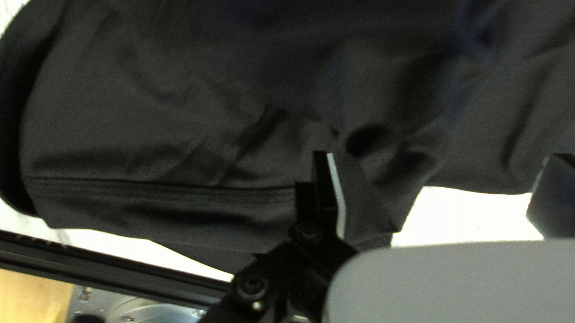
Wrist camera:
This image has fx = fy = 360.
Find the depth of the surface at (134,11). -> 13.1 cm.
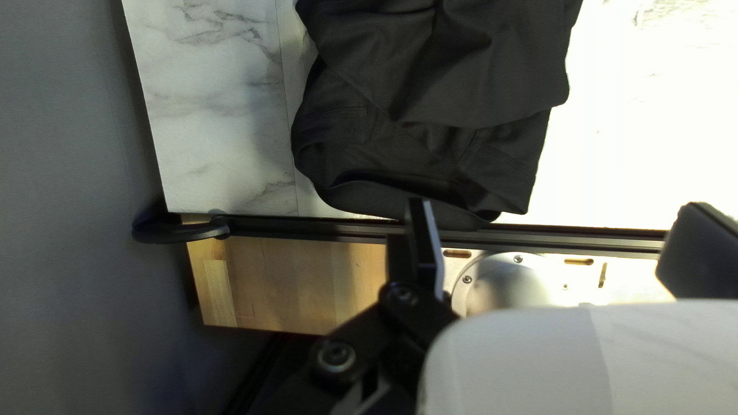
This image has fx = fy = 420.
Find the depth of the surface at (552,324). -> 7.3 cm.
